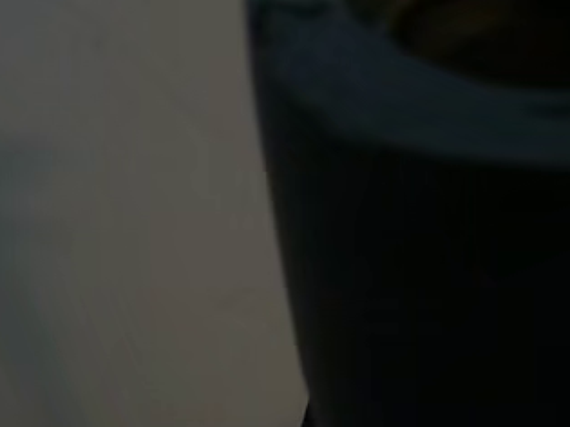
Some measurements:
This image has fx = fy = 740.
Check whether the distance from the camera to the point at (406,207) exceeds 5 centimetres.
Yes.
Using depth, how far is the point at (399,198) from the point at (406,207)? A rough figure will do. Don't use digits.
Three centimetres.
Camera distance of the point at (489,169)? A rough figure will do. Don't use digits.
Twelve centimetres.
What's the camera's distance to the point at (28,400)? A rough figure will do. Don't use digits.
Fifty-four centimetres.
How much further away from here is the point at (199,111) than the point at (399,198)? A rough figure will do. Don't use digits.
Twenty-two centimetres.
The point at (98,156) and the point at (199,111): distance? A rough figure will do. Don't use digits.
Eight centimetres.
